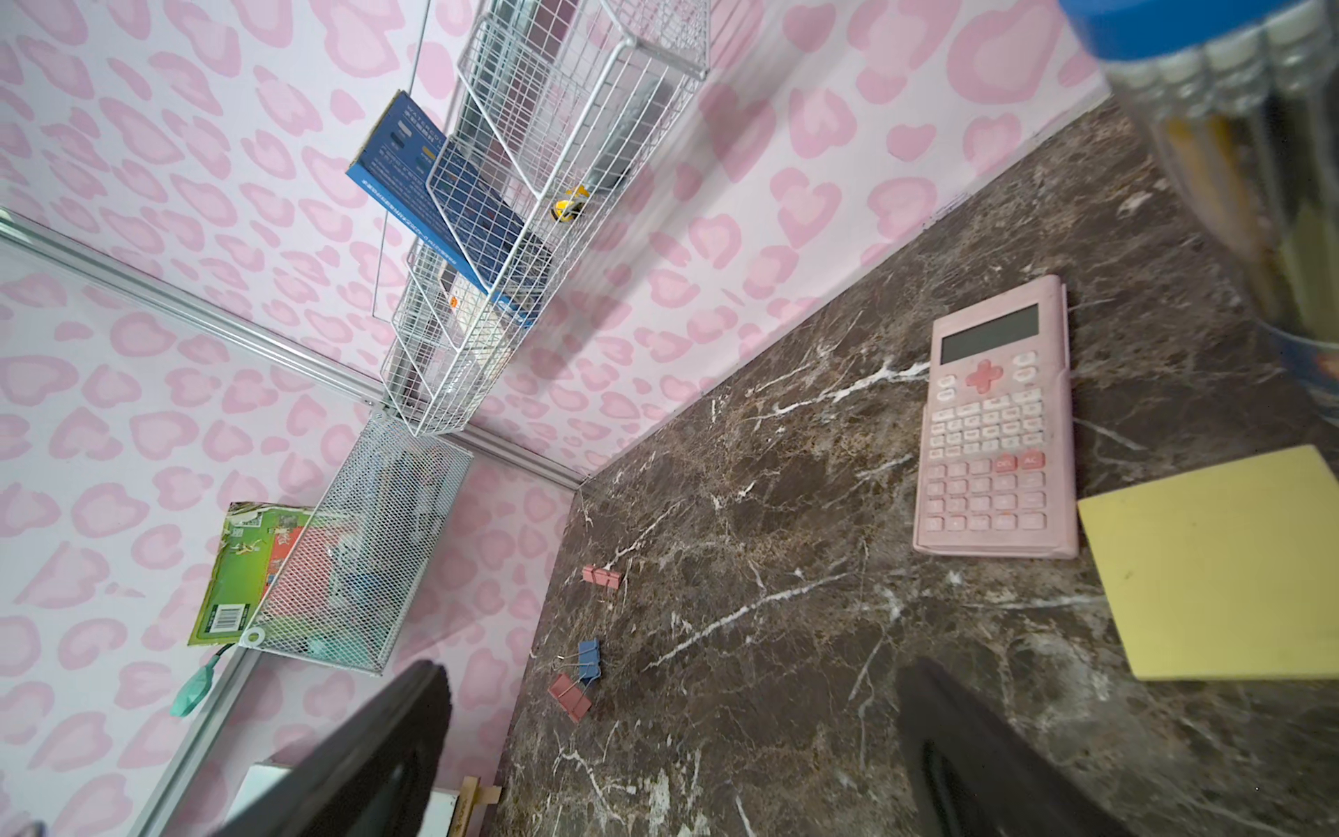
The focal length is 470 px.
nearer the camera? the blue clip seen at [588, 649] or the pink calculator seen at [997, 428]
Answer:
the pink calculator
